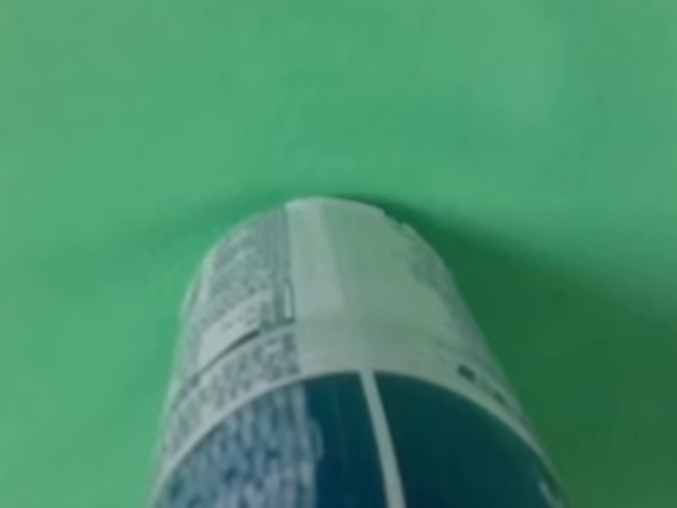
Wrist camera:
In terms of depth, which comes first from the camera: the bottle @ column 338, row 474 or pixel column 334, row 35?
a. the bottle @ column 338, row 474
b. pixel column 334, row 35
a. the bottle @ column 338, row 474
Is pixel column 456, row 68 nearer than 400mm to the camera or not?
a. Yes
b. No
a. Yes
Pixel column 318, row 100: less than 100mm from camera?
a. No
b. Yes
a. No
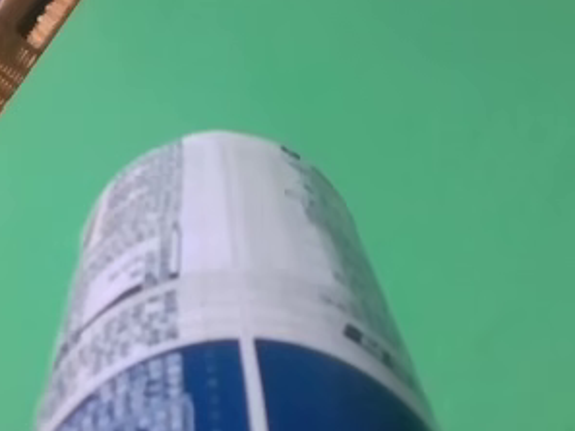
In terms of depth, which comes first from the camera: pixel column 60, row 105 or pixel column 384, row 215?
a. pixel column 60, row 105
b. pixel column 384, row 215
b. pixel column 384, row 215
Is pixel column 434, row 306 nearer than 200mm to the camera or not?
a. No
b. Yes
a. No
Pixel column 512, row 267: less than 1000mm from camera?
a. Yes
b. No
a. Yes
